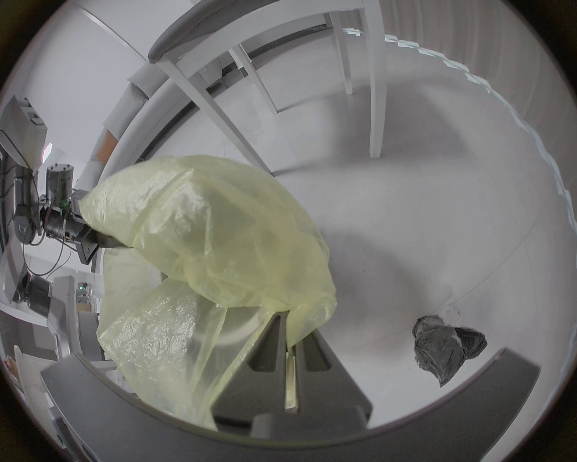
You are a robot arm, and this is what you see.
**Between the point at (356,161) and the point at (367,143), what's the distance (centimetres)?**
8.1 centimetres.

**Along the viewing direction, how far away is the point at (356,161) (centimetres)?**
39.1 centimetres.

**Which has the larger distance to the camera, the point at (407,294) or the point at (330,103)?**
The point at (330,103).

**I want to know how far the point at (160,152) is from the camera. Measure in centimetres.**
116.5 centimetres.

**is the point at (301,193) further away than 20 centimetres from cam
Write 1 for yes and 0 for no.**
1

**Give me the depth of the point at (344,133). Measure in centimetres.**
43.3 centimetres.

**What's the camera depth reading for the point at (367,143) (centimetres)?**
39.2 centimetres.

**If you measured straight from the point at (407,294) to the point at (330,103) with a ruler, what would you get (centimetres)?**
68.3 centimetres.

